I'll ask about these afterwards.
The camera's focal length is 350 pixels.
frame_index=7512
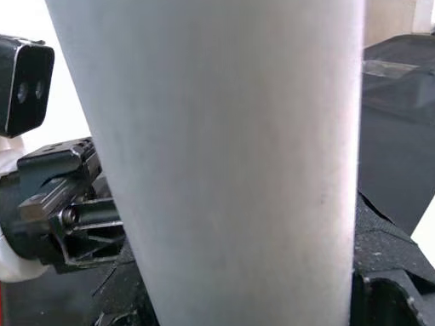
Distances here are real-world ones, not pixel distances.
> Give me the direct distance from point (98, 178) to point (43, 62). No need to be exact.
About 6 cm
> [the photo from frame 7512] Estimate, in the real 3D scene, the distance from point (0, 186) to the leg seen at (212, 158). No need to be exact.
About 14 cm
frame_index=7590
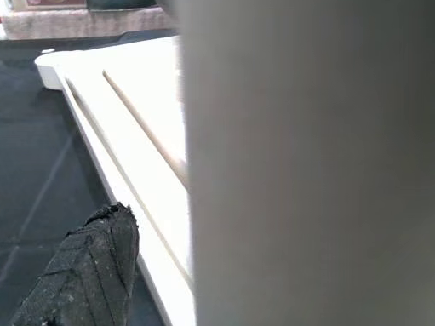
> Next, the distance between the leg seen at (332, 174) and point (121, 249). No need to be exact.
About 6 cm
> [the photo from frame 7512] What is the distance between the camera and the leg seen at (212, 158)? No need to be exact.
About 5 cm
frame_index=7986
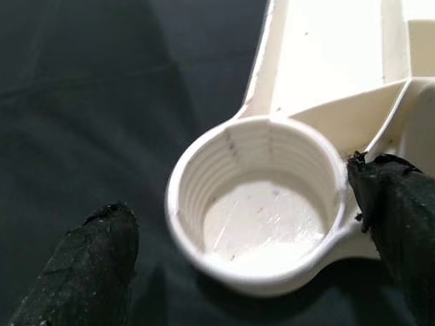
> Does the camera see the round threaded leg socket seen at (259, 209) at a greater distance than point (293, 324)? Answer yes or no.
Yes
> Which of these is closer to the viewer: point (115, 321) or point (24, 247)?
Point (115, 321)
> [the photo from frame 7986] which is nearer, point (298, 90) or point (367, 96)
Point (367, 96)
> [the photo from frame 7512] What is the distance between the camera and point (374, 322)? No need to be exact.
About 6 cm
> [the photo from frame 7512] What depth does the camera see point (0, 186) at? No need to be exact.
About 15 cm
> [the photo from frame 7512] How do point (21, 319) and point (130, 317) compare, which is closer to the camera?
Point (130, 317)
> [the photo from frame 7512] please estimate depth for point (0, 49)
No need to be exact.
About 14 cm
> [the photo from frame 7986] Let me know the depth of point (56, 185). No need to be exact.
About 14 cm
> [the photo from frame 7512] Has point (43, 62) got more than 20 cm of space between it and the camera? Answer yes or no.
No
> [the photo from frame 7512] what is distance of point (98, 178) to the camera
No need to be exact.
About 17 cm
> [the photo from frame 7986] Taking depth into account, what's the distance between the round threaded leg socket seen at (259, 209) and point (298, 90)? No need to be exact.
About 6 cm
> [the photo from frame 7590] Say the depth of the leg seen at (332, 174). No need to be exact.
About 4 cm
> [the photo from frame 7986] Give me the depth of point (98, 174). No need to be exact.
About 14 cm
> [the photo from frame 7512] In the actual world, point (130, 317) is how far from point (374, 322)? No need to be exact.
About 4 cm
